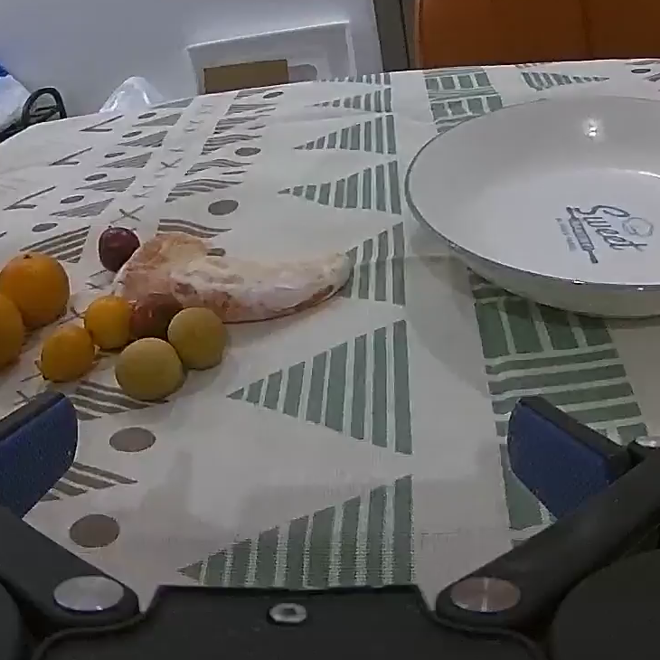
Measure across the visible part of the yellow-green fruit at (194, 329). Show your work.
True size ≈ 2.9 cm
Edge pixels: (182, 310), (217, 364)
Size in pixels = √((217 - 182)² + (364 - 310)²) = 64 px
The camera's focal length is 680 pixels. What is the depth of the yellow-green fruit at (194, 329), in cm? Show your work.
Depth = focal length × true size / size in pixels = 680 × 2.9 / 64 = 30.8 cm
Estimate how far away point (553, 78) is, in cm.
54.1
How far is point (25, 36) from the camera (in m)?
1.97
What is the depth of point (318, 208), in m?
0.40
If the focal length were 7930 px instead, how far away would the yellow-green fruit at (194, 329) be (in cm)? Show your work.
Depth = focal length × true size / size in pixels = 7930 × 2.9 / 64 = 359.3 cm
